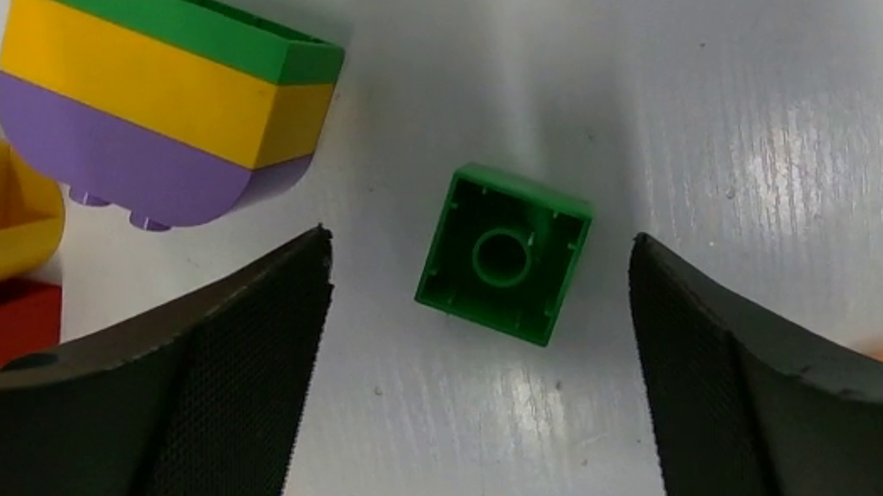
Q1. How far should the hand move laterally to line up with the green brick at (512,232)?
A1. Right: 8 millimetres

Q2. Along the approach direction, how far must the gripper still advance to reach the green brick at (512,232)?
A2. 8 millimetres

